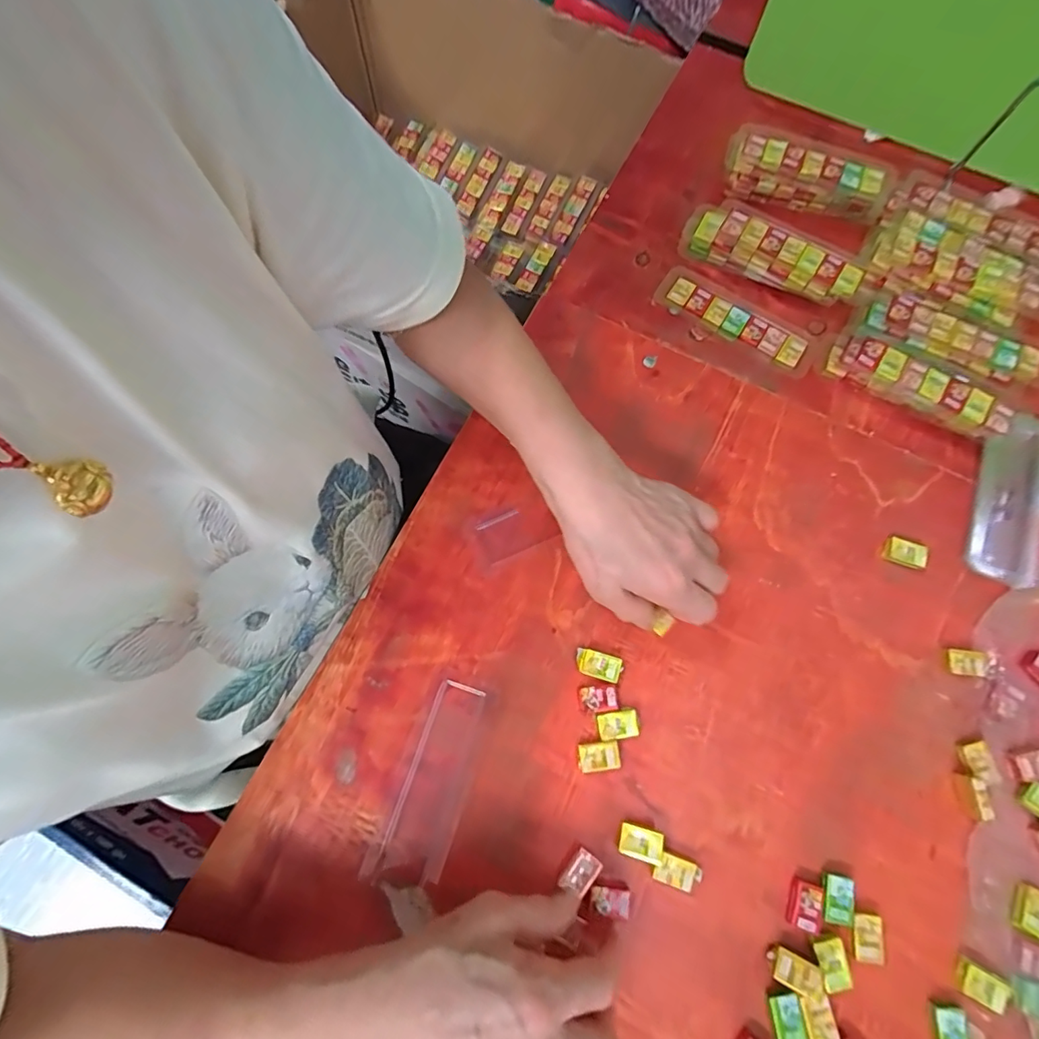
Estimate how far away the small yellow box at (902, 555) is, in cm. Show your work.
Opposite edges: (883, 546), (928, 560)
Actual size: about 3.4 cm
Size in pixels = sqrt((928 - 883)^2 + (560 - 546)^2) = 47 px
Focal length: about 510 px
Distance = focal length * actual size / size in pixels = 510 * 3.4 / 47 = 36.9 cm
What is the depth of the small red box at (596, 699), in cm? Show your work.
Opposite edges: (579, 699), (618, 699)
Actual size: about 2.6 cm
Size in pixels = 618 - 579 = 39 px
Distance = focal length * actual size / size in pixels = 510 * 2.6 / 39 = 34.0 cm
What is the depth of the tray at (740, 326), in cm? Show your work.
Opposite edges: (662, 282), (804, 358)
Actual size: about 13.5 cm
Size in pixels = sqrt((804 - 662)^2 + (358 - 282)^2) = 161 px
Distance = focal length * actual size / size in pixels = 510 * 13.5 / 161 = 42.8 cm
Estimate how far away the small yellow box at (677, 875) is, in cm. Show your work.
Opposite edges: (655, 865), (699, 883)
Actual size: about 3.0 cm
Size in pixels = sqrt((699 - 655)^2 + (883 - 865)^2) = 48 px
Distance = focal length * actual size / size in pixels = 510 * 3.0 / 48 = 31.9 cm
